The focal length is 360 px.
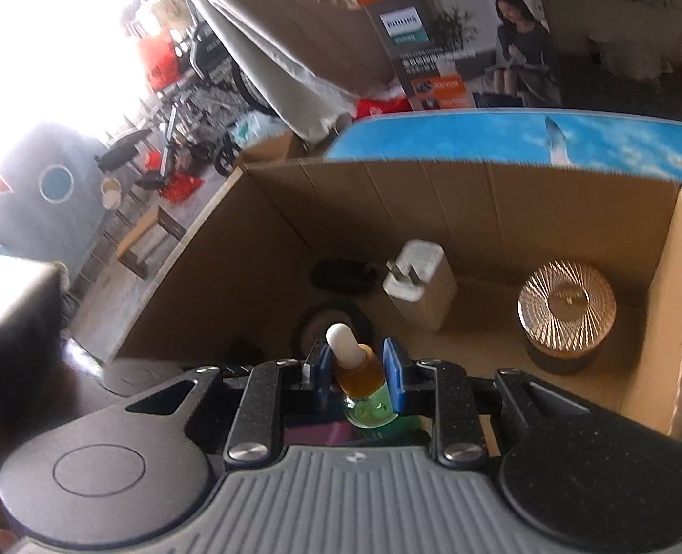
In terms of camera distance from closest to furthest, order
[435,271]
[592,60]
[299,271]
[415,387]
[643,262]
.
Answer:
[415,387], [643,262], [435,271], [299,271], [592,60]

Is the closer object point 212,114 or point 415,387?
point 415,387

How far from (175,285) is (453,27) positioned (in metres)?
0.836

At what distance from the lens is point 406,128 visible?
424mm

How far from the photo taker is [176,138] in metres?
1.589

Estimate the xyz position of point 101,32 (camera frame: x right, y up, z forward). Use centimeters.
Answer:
(-142.6, 139.8, 142.6)

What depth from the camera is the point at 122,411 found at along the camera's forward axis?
0.064 m

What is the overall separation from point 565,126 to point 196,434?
402mm

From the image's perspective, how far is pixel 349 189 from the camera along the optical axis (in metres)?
0.253

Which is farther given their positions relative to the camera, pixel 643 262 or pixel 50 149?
pixel 50 149

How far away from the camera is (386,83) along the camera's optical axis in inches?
46.16

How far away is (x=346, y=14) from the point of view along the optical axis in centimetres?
106.8

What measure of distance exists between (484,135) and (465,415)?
1.176ft

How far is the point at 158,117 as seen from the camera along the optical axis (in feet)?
5.172

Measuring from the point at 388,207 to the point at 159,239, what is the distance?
158.7 cm

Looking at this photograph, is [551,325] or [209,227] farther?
[209,227]

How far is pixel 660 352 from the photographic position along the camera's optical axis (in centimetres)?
11.8

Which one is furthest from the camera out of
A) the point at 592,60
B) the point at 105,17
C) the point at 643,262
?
the point at 105,17

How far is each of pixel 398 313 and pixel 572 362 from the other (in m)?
0.139

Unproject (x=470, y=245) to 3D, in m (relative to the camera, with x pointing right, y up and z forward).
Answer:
(0.088, 0.021, 0.237)

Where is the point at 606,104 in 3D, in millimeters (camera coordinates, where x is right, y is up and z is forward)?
(855, 551, 850)

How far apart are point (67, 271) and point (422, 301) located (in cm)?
228.9

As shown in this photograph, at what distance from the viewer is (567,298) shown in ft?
0.584
